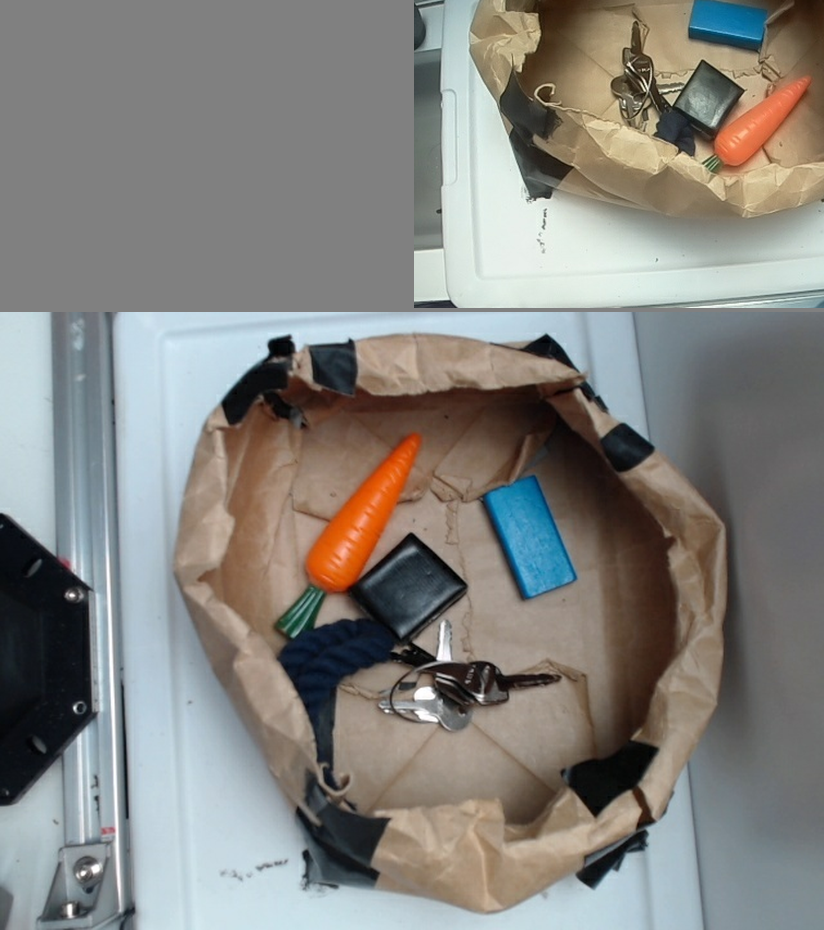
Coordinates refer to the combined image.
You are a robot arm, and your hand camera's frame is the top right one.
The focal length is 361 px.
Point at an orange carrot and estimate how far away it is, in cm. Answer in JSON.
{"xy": [762, 124], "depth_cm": 27.7}
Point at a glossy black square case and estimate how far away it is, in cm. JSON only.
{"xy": [707, 96], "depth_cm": 28.1}
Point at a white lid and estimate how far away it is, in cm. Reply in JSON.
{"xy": [687, 255], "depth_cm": 29.9}
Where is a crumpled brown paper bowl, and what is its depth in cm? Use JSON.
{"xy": [644, 174], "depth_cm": 18.9}
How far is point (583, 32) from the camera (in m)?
0.307
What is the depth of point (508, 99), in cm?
18.7
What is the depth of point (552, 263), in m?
0.303
